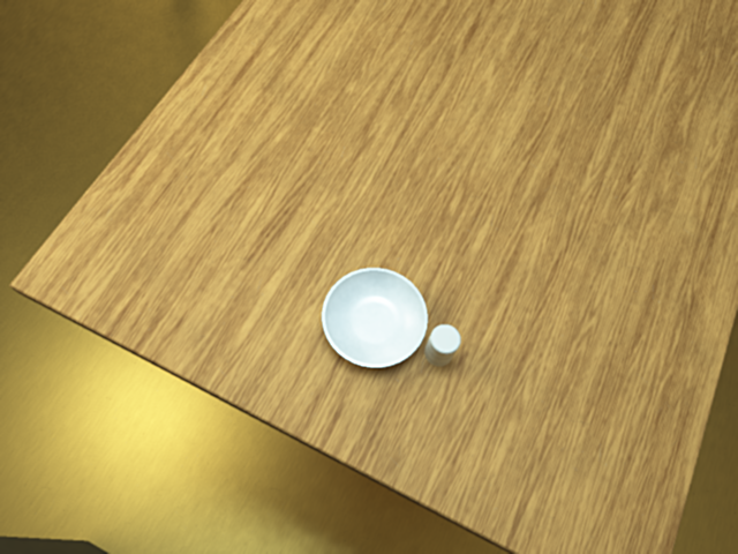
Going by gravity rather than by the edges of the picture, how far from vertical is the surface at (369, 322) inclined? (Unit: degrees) 90
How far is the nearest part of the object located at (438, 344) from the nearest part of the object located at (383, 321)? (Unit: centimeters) 0.7
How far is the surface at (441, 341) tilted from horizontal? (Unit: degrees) 1
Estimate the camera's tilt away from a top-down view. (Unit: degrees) 24
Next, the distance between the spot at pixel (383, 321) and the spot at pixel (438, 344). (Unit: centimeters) 9.7
